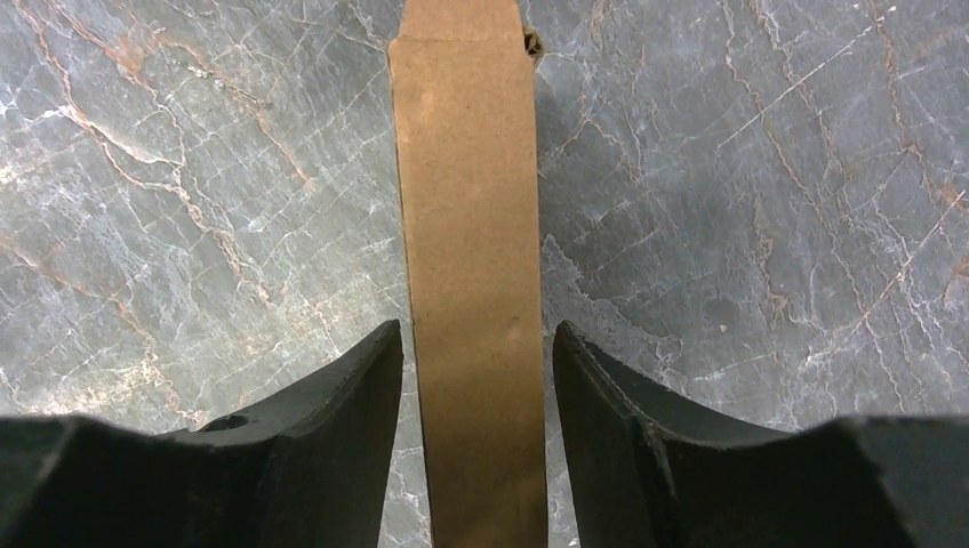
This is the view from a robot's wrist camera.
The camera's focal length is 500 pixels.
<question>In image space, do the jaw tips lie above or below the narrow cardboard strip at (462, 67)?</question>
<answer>below</answer>
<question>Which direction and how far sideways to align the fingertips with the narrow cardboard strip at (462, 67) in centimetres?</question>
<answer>left 0.2</answer>
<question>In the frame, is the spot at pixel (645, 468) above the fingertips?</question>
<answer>no</answer>
